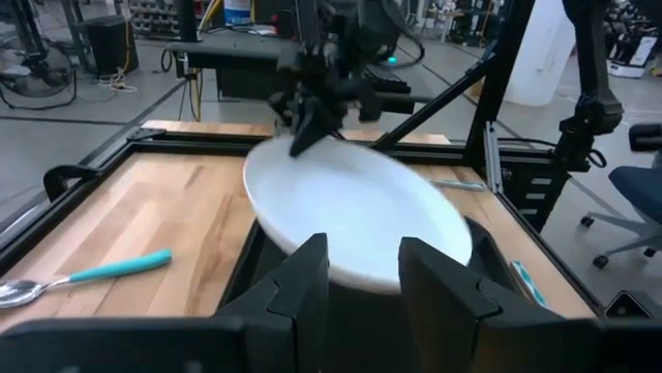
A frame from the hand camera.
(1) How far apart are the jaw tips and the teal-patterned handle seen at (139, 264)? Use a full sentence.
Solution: From the fingertips, the distance to the teal-patterned handle seen at (139, 264) comes to 42.6 cm.
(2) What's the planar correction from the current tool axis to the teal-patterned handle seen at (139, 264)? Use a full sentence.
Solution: The in-plane displacement from the gripper axis to the teal-patterned handle seen at (139, 264) amounts to 26.5 cm left and 18.4 cm down.
